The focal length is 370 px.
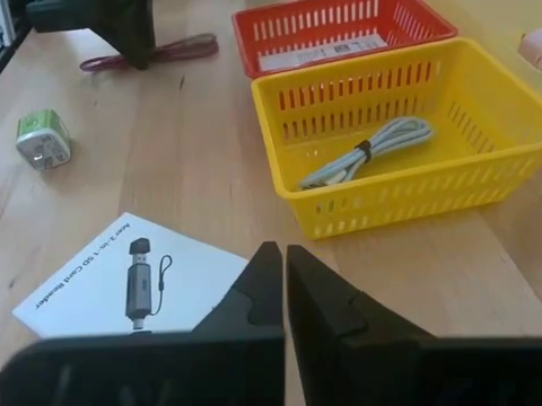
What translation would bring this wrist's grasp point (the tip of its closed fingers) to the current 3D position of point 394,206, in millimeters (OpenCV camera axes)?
(61, -16, 97)

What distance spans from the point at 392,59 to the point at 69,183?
0.261 metres

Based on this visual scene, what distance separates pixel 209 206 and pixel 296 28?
7.73 inches

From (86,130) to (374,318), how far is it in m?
0.341

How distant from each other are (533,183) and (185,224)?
0.227 metres

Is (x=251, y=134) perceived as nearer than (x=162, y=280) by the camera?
No

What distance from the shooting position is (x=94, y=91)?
0.381m

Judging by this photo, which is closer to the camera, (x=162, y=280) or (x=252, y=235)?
(x=162, y=280)

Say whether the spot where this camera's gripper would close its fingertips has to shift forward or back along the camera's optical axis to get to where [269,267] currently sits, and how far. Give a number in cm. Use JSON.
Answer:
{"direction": "back", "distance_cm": 2.4}

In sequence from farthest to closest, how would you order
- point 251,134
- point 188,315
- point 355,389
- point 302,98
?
point 251,134, point 302,98, point 188,315, point 355,389

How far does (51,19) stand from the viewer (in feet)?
0.969

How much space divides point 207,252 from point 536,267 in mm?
179

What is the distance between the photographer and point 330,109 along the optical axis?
0.890 feet

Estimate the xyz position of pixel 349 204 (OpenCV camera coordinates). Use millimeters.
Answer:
(41, 1, 194)

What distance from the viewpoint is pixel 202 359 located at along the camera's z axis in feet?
0.116

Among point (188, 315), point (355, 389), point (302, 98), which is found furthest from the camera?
point (302, 98)

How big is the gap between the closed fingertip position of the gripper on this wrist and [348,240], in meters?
0.121

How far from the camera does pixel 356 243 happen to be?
0.732 ft

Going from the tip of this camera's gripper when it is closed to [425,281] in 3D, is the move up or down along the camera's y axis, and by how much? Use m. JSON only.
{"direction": "down", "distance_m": 0.024}

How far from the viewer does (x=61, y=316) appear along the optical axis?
0.181 metres

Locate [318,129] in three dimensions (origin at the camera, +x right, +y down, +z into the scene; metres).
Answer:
(0.036, -0.056, 0.279)

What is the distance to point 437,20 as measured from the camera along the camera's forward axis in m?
0.280

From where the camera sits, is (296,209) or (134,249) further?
(134,249)

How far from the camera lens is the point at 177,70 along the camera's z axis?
1.275 feet

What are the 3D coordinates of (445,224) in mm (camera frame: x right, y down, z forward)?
(105, 13, 224)

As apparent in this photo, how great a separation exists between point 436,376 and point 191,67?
1.307ft

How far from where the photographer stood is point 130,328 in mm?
170
